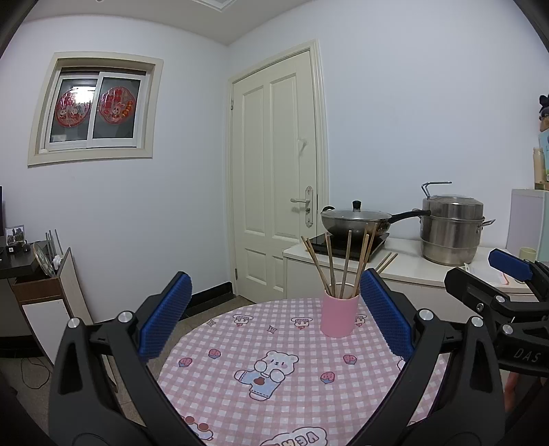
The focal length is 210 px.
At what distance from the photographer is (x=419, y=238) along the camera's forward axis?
2.968 feet

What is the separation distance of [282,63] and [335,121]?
689 mm

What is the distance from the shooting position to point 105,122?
3.551 feet

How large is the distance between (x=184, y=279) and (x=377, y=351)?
43.1cm

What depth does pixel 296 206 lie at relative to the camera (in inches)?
54.94

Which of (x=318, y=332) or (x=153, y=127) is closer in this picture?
(x=318, y=332)

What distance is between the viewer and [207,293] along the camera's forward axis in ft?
5.788

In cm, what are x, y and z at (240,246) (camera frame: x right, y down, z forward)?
(-31.1, 30.1, 181.7)

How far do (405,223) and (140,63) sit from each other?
2.145 meters

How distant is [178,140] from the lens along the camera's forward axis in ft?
4.904

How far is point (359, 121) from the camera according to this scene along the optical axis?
3.429 ft

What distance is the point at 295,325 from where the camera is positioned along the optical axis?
0.464 metres

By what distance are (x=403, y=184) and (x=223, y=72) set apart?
1.869 meters

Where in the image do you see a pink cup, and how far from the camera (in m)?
(339,315), 0.396 m

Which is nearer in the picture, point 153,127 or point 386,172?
point 386,172

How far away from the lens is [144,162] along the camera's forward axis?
4.299 feet

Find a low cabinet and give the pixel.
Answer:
(45,294)

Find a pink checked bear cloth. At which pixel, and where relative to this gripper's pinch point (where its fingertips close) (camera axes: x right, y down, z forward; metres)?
(274, 370), offset (-0.003, 0.262, 0.185)

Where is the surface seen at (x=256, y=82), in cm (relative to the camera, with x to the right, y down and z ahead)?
(-16.7, -105.8, 150.8)

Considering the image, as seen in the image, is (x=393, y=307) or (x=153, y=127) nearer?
(x=393, y=307)
